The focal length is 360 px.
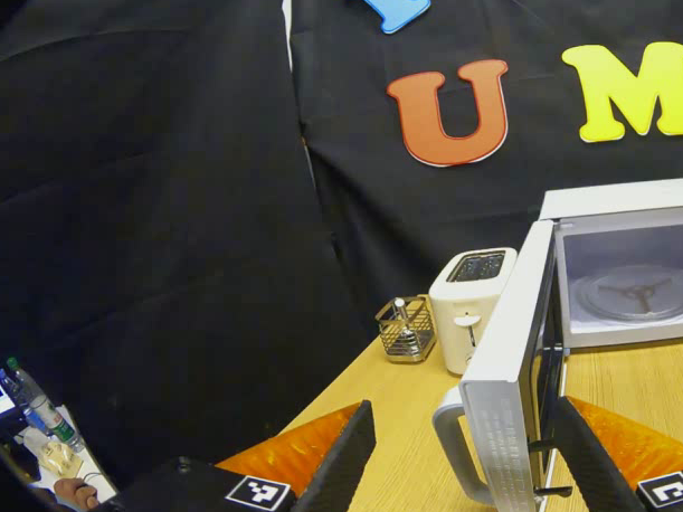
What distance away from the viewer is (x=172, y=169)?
72.2 cm

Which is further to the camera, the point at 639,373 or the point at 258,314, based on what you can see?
the point at 258,314

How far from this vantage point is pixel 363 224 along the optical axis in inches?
36.26

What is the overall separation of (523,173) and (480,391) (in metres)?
0.73

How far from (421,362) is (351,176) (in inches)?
21.32

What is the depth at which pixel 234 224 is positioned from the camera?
31.82 inches

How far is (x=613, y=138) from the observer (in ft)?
1.91

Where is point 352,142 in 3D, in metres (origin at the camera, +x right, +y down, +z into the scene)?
(0.013, -0.319, 0.861)

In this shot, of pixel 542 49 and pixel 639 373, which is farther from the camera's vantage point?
pixel 542 49

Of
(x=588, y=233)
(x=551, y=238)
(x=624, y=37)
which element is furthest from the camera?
(x=624, y=37)

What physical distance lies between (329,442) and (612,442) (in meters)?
0.10

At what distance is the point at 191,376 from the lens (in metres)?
0.76

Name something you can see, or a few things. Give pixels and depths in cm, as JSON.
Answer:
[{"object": "white microwave", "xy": [675, 255], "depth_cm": 45.1}]

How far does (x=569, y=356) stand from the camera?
42.8 centimetres

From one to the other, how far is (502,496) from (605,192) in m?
0.53

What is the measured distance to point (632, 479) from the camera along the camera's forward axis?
0.06 m

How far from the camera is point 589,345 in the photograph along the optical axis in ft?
1.36

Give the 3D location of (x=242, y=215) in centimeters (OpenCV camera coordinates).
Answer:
(-23.9, -10.3, 81.6)
